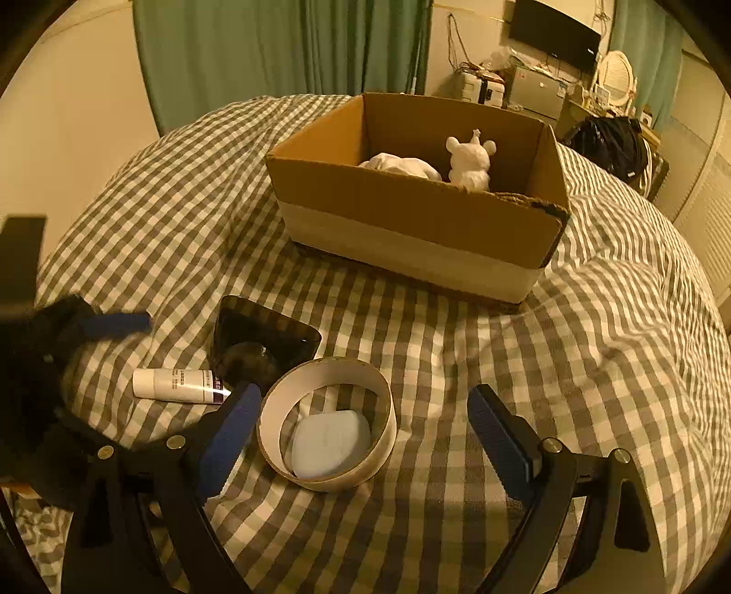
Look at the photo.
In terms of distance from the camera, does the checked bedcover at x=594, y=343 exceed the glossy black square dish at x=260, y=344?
no
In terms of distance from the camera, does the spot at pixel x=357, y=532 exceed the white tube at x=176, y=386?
no
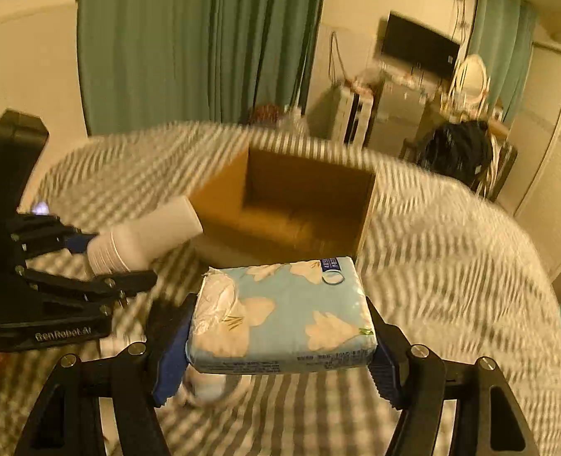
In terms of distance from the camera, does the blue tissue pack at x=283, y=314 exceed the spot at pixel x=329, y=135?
no
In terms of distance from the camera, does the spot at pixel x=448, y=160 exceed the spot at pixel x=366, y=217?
yes
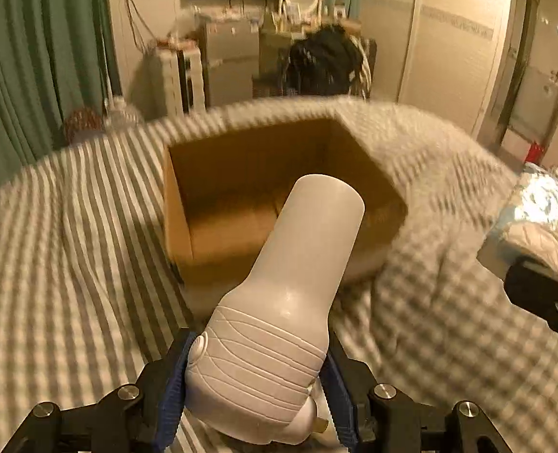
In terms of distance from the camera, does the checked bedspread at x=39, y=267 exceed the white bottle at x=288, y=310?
yes
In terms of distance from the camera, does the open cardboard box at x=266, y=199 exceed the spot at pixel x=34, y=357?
yes
